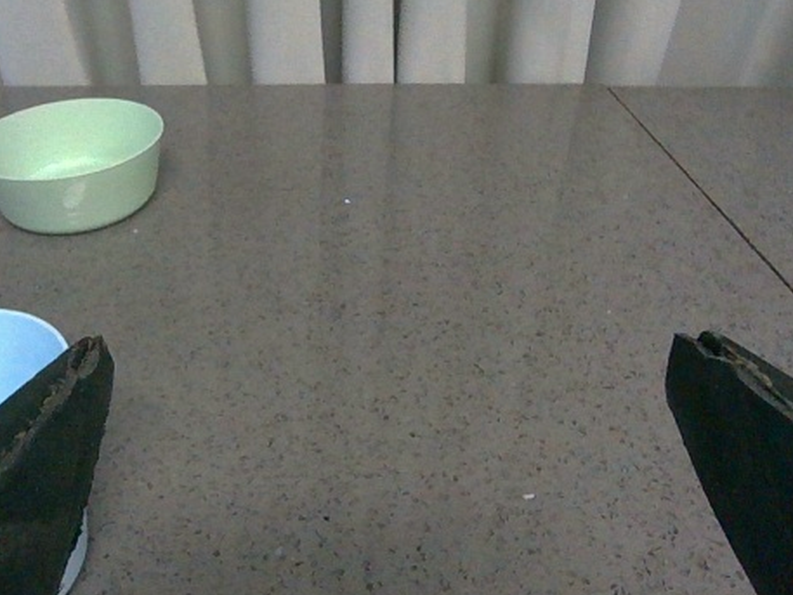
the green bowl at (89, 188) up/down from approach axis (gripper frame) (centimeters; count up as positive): -13
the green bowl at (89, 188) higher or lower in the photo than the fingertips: higher
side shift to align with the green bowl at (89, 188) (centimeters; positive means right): -14
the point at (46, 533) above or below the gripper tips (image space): below
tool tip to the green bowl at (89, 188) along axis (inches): 11
